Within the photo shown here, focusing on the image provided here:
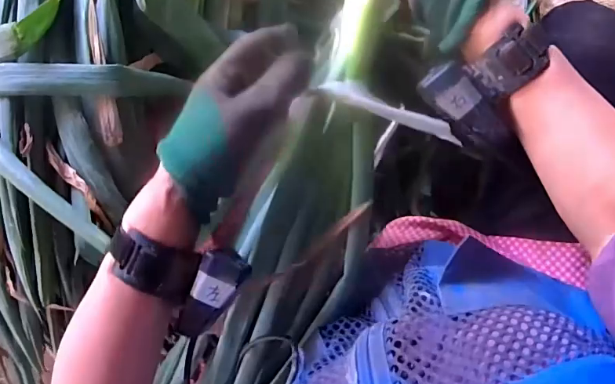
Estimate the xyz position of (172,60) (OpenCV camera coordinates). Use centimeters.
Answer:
(-13.3, -12.7, 44.7)

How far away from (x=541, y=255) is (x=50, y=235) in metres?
0.479

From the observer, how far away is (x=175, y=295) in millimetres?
327

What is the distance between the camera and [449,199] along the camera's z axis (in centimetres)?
83.7

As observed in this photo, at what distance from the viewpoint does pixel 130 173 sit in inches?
16.83

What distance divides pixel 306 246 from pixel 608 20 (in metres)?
0.337

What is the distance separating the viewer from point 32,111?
40.4cm

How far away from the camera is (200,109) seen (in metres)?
0.325

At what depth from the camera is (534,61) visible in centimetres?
29.2

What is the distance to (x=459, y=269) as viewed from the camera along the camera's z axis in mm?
297

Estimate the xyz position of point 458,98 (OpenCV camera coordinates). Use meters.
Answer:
(0.104, -0.065, 0.320)

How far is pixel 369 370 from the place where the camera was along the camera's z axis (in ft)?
0.814

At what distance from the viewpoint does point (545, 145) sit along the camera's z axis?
0.315 metres

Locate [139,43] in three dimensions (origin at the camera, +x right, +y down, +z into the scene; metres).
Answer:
(-0.162, -0.140, 0.427)

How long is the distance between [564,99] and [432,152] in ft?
1.583
